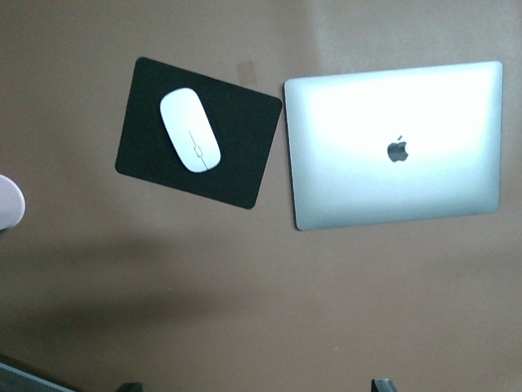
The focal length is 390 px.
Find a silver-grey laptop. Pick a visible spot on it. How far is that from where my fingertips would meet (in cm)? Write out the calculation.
Where the fingertips would meet: pixel (259, 389), depth ~ 16.4 cm
Silver-grey laptop: pixel (396, 145), depth ~ 54.7 cm
Forward = object depth - fingertip depth = 54.7 - 16.4 = 38.3 cm
Right of the fingertips ~ 17.1 cm
Down from the fingertips ~ -20.2 cm
Distance = sqrt(forward**2 + right**2 + down**2) = sqrt(38.3**2 + 17.1**2 + (-20.2)**2) = 46.6 cm
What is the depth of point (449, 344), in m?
0.625
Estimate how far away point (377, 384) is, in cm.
14.0
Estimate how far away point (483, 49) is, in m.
0.527
